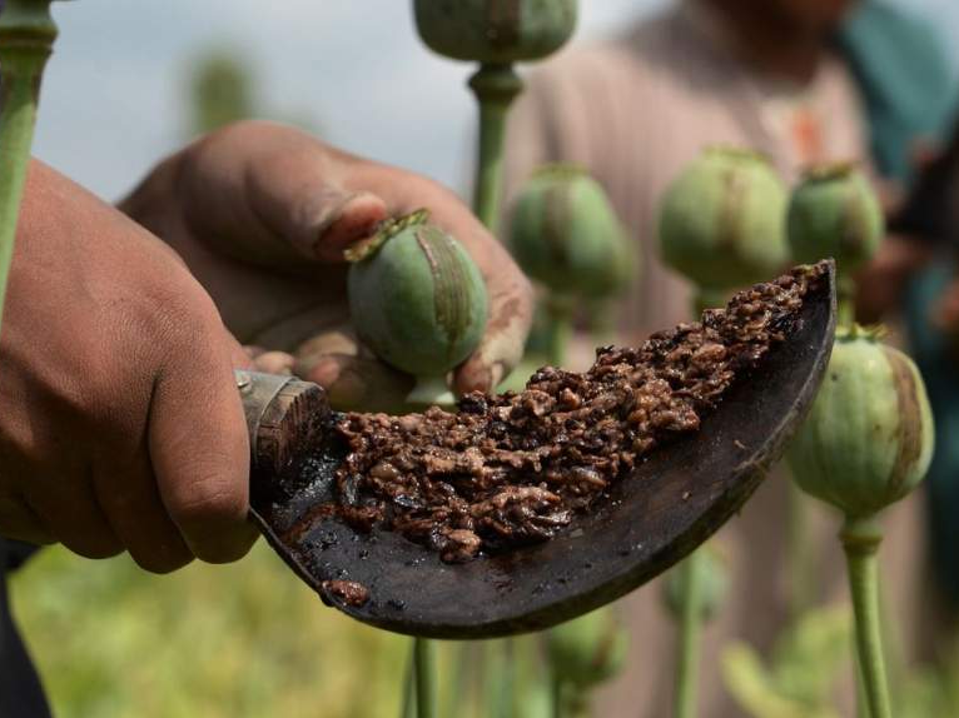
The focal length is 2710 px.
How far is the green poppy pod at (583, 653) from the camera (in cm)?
93.9
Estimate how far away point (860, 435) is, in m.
0.715
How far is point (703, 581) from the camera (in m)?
1.093
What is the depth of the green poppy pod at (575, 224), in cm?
98.7
